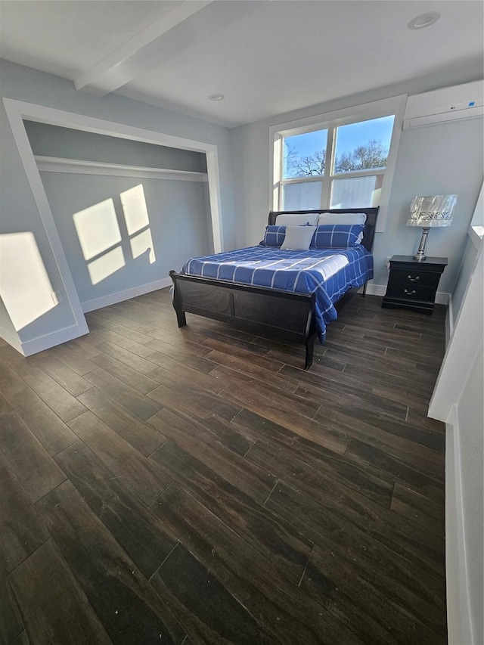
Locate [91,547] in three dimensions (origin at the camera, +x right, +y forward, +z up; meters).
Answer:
(-0.62, 1.05, -0.93)

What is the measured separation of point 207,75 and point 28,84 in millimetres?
1609

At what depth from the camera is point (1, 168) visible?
7.13 feet

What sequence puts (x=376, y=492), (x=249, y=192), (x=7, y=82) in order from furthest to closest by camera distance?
(x=249, y=192)
(x=7, y=82)
(x=376, y=492)

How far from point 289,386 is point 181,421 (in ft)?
2.67

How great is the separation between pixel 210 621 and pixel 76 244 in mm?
3863

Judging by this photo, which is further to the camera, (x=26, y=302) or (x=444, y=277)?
(x=444, y=277)

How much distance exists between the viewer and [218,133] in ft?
13.4

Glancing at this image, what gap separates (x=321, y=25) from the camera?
191 centimetres

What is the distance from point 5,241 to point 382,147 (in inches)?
169

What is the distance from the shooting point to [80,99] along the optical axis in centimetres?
254

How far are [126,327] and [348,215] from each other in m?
3.23

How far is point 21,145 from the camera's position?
2236 millimetres

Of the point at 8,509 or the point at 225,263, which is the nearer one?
the point at 8,509

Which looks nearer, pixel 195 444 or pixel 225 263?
pixel 195 444

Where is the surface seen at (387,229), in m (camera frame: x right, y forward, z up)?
(1.95, 3.42, 1.24)

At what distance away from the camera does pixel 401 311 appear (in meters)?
3.10

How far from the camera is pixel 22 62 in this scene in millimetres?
2143

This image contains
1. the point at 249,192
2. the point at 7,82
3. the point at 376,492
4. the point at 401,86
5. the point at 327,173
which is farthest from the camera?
the point at 249,192

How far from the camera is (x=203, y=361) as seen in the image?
2.29 meters

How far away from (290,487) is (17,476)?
4.72 feet

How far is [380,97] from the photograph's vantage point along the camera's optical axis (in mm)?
3027

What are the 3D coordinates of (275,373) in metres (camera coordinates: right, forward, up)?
(0.28, 2.09, -0.41)
